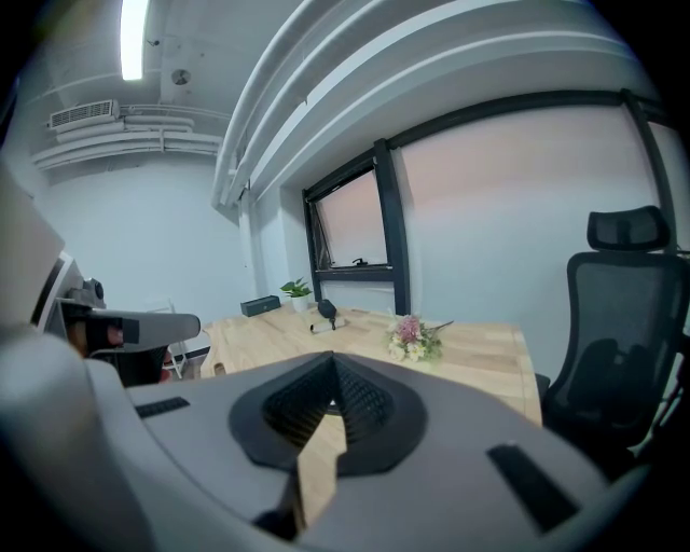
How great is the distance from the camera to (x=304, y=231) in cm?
154.8

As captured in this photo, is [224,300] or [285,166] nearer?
[285,166]

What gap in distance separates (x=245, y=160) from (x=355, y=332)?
5.079 ft

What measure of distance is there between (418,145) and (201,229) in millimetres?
2392

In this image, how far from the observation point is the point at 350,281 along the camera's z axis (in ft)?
4.470

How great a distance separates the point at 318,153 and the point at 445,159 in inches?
31.78

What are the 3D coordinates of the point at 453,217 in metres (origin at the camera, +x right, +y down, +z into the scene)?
(0.631, -0.326, 0.763)

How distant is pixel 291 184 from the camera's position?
1376mm

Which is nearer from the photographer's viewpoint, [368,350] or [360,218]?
[368,350]

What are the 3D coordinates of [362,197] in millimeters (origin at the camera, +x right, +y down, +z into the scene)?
(186, -612, 1191)

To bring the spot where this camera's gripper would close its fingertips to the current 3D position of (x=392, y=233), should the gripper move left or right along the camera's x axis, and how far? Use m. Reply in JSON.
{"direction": "right", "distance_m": 0.336}

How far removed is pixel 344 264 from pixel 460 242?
98.7 centimetres

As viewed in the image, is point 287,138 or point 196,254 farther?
point 196,254

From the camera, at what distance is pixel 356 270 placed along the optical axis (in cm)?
125.8

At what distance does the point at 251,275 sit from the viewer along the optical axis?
5.809 ft

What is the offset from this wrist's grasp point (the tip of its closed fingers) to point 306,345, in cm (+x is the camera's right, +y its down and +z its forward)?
(-10.6, 19.1, 43.6)

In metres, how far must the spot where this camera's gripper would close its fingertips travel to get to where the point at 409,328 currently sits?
0.365

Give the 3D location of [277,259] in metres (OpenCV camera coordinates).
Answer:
(-0.614, -0.171, 1.574)

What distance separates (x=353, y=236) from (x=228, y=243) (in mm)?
1653

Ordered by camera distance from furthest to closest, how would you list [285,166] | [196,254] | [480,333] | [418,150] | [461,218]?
[196,254]
[285,166]
[418,150]
[461,218]
[480,333]

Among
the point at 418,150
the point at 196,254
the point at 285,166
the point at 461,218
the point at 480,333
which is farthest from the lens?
the point at 196,254

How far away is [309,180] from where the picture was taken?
1.358 meters

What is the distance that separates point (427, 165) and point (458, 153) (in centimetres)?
19.4

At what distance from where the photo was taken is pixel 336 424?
0.231 m

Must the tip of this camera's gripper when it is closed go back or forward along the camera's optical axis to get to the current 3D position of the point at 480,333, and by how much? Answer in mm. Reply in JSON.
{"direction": "forward", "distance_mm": 302}

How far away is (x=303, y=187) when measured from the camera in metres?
1.465

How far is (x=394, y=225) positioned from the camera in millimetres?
933
